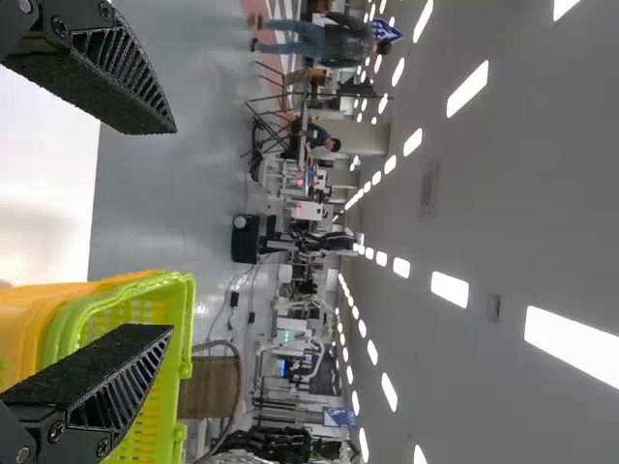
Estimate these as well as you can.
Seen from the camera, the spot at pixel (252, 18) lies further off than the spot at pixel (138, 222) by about 2.4 m.
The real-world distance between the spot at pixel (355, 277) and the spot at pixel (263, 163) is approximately 4.7 m.
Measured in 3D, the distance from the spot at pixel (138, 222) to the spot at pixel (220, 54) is 2.1 m.
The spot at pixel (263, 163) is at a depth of 6.1 m.
